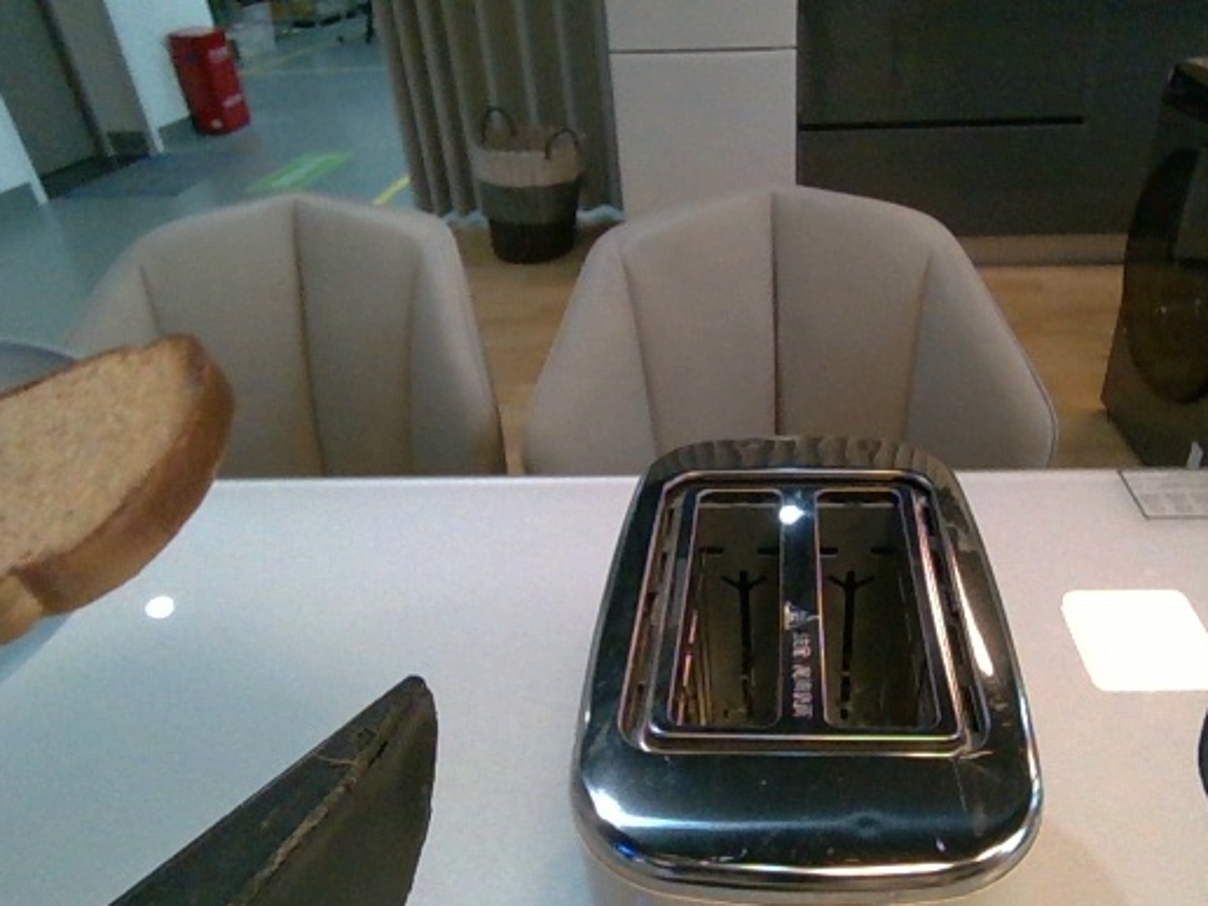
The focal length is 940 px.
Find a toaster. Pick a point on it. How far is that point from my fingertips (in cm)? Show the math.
Where the fingertips would meet: at (812, 715), depth: about 10.0 cm
Toaster: at (804, 783), depth: about 27.7 cm
Forward = object depth - fingertip depth = 27.7 - 10.0 = 17.7 cm
Right of the fingertips: about 1.1 cm
Down from the fingertips: about 6.0 cm
Straight-line distance = sqrt(forward^2 + right^2 + down^2) = sqrt(17.7^2 + 1.1^2 + 6.0^2) = 18.7 cm
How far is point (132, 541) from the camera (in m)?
0.23
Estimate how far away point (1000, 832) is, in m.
0.27
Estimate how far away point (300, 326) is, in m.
0.97
